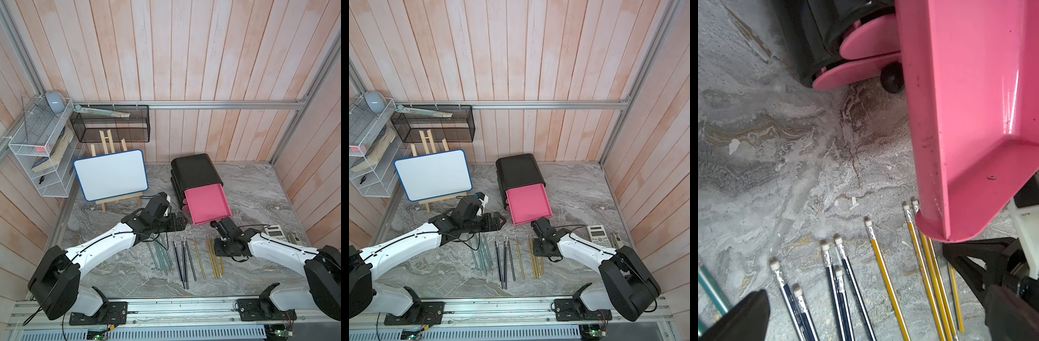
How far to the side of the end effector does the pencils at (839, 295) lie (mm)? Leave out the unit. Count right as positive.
-36

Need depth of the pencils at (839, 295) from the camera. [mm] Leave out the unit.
219

